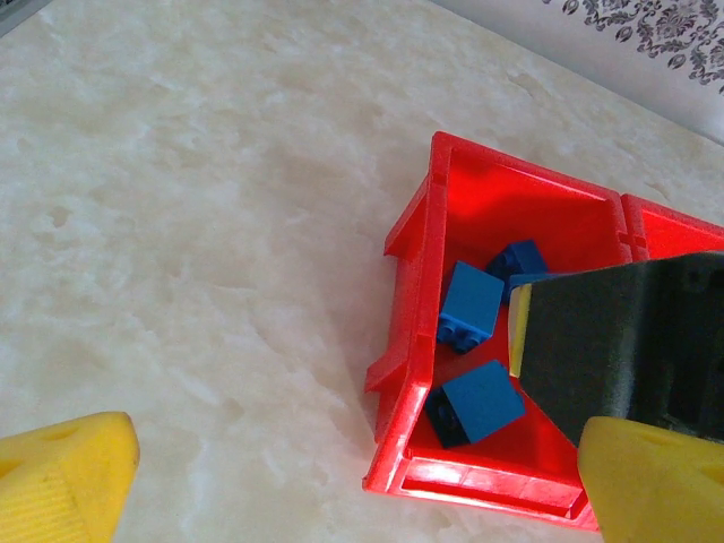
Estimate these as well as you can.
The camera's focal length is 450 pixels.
Is the claim 'the red tray at x=481, y=198 is not on the left side of the photo' correct?
Answer: Yes.
Would the left arm have the shorter reach to the red tray at x=481, y=198, if arms stood at the photo's left and right edges?
Answer: No.
As the wrist camera sees it, which direction, right or left, takes the gripper away from contact with the blue brick at x=468, y=313?
Answer: Left.
